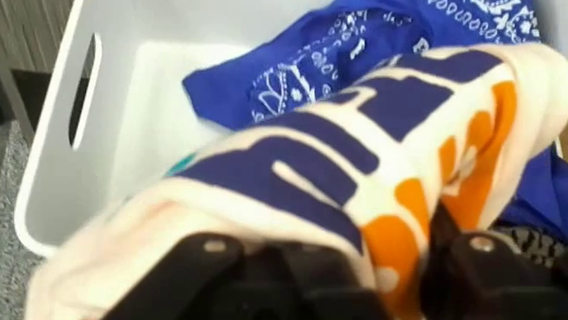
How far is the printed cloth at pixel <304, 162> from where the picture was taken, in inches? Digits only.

5.4

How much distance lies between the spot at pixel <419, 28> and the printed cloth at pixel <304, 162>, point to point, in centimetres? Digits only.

39.4

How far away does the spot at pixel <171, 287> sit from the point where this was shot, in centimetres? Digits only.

11.0

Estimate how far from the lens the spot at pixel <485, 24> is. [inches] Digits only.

18.7

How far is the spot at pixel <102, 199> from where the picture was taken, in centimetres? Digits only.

49.2

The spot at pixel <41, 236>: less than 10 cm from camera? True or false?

false

